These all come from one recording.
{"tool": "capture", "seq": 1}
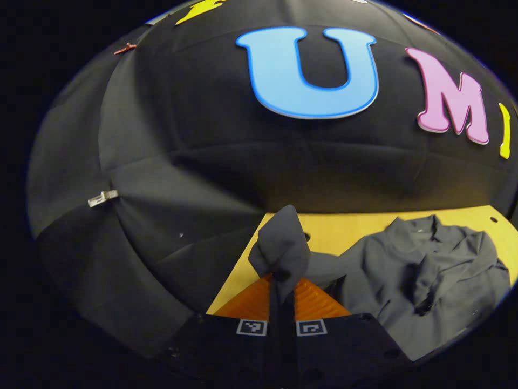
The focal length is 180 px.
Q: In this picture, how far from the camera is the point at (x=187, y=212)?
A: Maybe 515 millimeters.
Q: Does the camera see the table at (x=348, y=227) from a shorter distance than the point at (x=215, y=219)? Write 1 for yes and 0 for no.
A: 1
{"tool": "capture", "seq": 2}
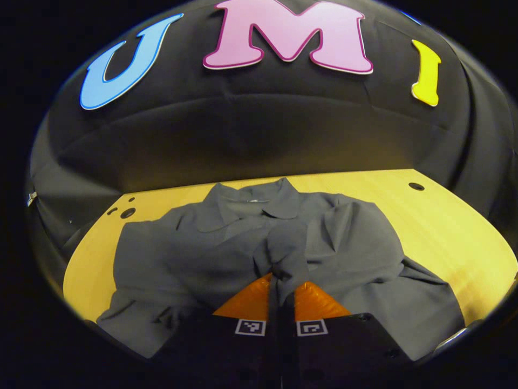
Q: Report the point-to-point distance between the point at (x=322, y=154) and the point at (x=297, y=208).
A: It's about 188 millimeters.
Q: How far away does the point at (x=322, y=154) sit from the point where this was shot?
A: It's about 392 millimeters away.
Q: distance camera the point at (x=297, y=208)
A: The point at (x=297, y=208) sits about 303 millimeters away.
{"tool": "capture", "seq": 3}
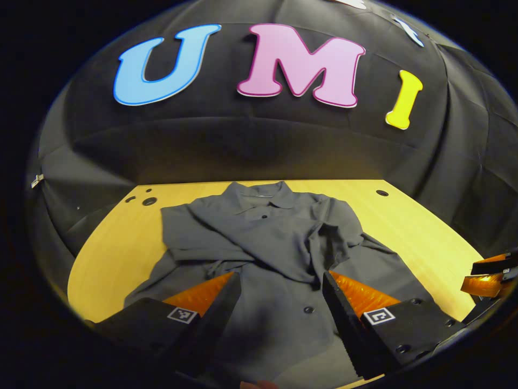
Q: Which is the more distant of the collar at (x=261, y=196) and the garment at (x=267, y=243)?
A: It would be the collar.
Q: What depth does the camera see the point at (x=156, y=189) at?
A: Somewhere near 559 millimeters.
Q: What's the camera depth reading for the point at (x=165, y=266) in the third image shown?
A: The camera is 239 millimeters from the point at (x=165, y=266) in the third image shown.
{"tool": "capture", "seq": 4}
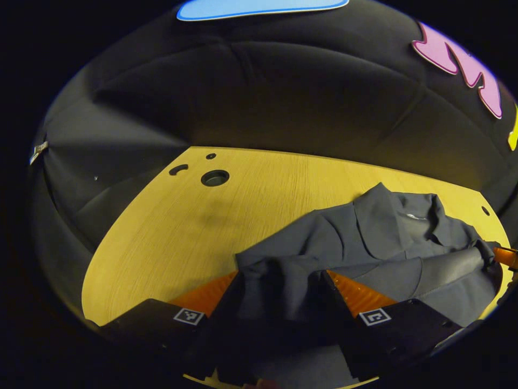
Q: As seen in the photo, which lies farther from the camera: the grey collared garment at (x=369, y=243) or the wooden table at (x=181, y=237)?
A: It's the wooden table.
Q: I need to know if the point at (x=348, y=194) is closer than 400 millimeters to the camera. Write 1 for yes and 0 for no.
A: 1
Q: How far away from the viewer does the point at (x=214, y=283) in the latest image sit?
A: 115 millimeters from the camera.
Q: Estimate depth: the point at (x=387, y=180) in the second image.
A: About 373 millimeters.
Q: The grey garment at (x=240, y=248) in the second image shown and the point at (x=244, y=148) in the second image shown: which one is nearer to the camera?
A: The closer one is the grey garment at (x=240, y=248) in the second image shown.
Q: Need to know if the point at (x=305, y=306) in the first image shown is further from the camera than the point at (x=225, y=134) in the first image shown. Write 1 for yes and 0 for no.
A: 0
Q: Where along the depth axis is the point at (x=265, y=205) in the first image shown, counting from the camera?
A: I'd say 564 millimeters.
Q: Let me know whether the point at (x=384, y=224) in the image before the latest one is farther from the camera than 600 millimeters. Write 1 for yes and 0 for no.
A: 0
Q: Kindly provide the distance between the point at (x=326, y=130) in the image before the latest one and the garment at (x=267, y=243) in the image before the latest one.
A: Around 416 millimeters, point to point.
